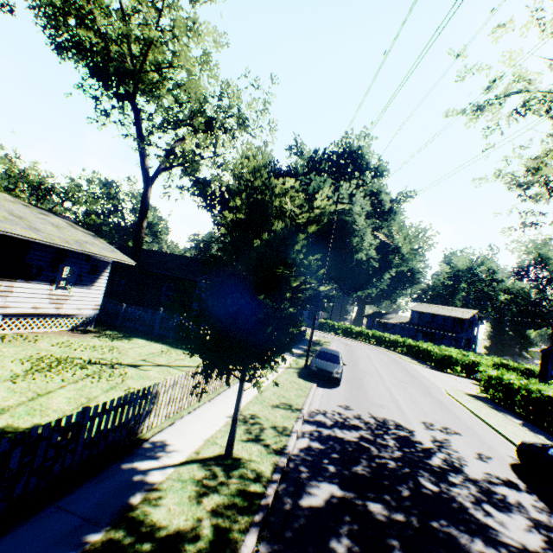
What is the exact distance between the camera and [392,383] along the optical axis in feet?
64.0

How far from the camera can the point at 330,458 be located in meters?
7.80

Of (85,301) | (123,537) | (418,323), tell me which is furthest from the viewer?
(418,323)

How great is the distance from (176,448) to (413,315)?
6157 centimetres

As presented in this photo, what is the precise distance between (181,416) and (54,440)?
388 centimetres

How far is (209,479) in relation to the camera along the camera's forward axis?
5777mm

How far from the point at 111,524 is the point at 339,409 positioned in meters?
9.49

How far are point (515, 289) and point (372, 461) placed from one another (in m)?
97.3

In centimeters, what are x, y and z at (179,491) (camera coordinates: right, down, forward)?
(-185, 410, 527)

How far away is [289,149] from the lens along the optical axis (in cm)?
3806

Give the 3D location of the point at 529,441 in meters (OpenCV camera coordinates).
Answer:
(9.03, 5.88, 9.88)

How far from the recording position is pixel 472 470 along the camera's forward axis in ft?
28.9

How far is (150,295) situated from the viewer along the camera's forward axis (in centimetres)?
2430

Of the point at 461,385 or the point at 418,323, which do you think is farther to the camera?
the point at 418,323

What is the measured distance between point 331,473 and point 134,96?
26.4 metres

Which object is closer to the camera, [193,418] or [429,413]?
[193,418]

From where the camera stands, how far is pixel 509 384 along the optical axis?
62.0ft

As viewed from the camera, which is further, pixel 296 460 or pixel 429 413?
pixel 429 413

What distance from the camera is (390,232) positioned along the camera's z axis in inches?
1393

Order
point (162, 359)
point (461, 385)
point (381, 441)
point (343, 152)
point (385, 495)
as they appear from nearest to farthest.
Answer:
point (385, 495) < point (381, 441) < point (162, 359) < point (461, 385) < point (343, 152)

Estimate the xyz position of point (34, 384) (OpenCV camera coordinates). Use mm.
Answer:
(-7478, 3319, 8531)

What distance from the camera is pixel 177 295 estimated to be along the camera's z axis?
23.7 meters

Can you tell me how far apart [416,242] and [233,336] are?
3138 cm
